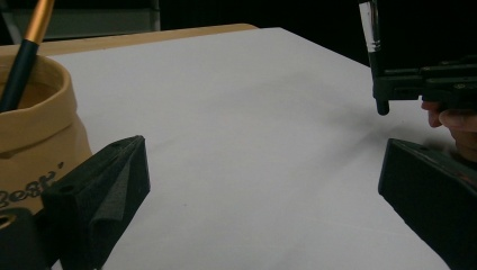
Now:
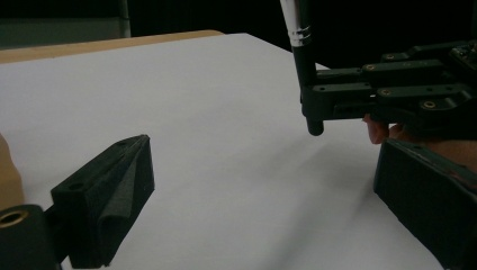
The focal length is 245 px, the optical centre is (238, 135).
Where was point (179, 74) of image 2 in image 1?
[219, 68]
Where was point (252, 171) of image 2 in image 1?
[295, 166]
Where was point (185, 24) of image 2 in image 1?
[212, 15]
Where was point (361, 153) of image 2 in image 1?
hidden
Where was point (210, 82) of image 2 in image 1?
[249, 77]
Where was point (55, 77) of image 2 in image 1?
[108, 68]
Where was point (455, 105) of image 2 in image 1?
out of view
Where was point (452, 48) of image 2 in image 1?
out of view
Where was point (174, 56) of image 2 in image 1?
[213, 50]
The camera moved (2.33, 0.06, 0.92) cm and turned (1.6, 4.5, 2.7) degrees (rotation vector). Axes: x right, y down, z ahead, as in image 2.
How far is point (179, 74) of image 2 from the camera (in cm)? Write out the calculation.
Match in image 1: (219, 68)
Lens distortion: small
With the camera's turn undone = (219, 68) rotated by (-1.6, -4.5, -2.7) degrees = (197, 76)
Shift in x = 197 - 179 = 18 px
Pixels from centre = 197 - 238 = -41 px
Depth = (focal length · move right - pixels from centre · move ahead) / shift = (245 · 2.33 - (-41) · 0.92) / 18 = (570.85 - (-37.72)) / 18 = 608.57 / 18 = 33.8 cm
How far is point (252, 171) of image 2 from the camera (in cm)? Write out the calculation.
Match in image 1: (295, 166)
Lens distortion: small
With the camera's turn undone = (295, 166) rotated by (-1.6, -4.5, -2.7) degrees = (277, 170)
Shift in x = 277 - 252 = 25 px
Pixels from centre = 277 - 238 = 39 px
Depth = (focal length · move right - pixels from centre · move ahead) / shift = (245 · 2.33 - 39 · 0.92) / 25 = (570.85 - 35.88) / 25 = 534.97 / 25 = 21.4 cm
